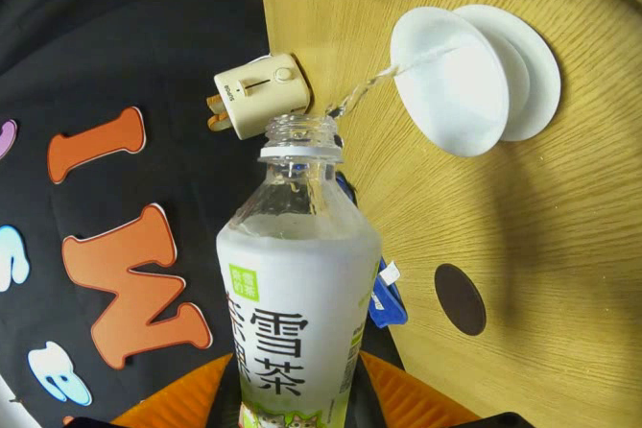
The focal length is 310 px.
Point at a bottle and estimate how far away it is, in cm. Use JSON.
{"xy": [297, 240], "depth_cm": 8.4}
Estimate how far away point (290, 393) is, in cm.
9.7
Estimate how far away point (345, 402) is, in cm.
11.2
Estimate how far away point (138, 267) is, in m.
0.603
